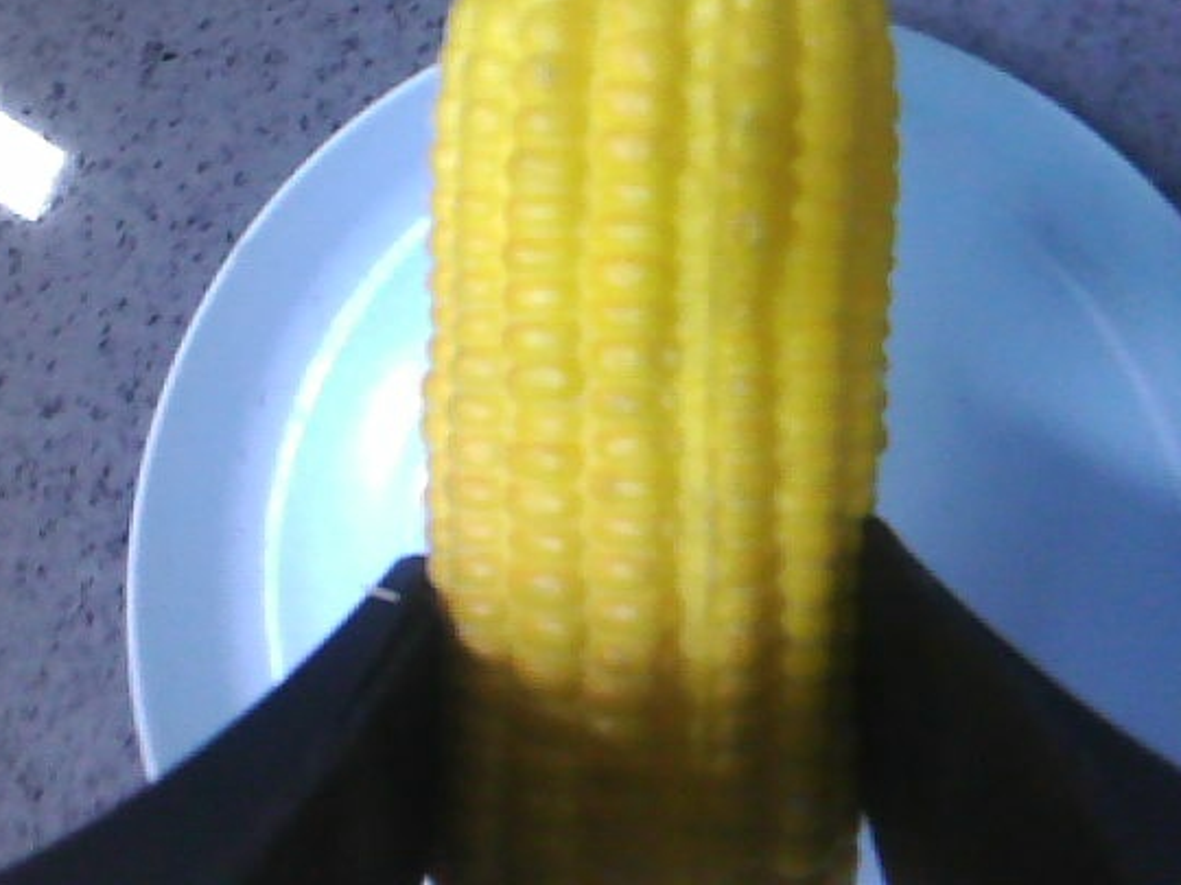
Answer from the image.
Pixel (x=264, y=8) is 0.0 in above the counter.
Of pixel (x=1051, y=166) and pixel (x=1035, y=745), pixel (x=1035, y=745) is higher.
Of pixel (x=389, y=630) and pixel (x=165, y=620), pixel (x=389, y=630) is higher.
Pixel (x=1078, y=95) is 0.0 in above the counter.
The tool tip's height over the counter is 2.6 in.
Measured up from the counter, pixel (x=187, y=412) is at 0.7 in.
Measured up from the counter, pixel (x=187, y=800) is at 4.9 in.
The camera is 7.2 in above the counter.
